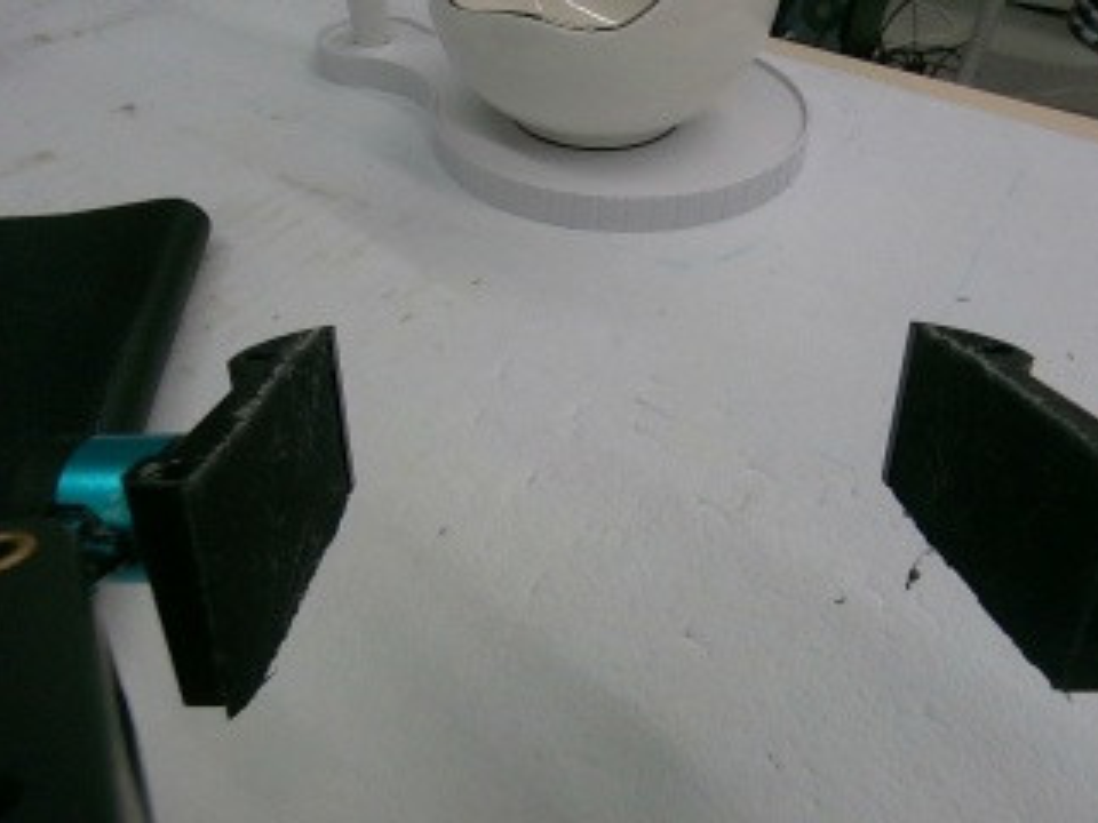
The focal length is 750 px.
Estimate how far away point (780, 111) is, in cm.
32.9
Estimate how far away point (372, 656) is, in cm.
16.8
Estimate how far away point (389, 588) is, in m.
0.179
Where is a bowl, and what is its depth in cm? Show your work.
Location: (602, 70)
Edge pixels: (461, 73), (736, 73)
Size in pixels = 736 - 461 = 275 px
Actual size ≈ 10.3 cm
Depth = focal length × actual size / size in pixels = 750 × 10.3 / 275 = 28.1 cm
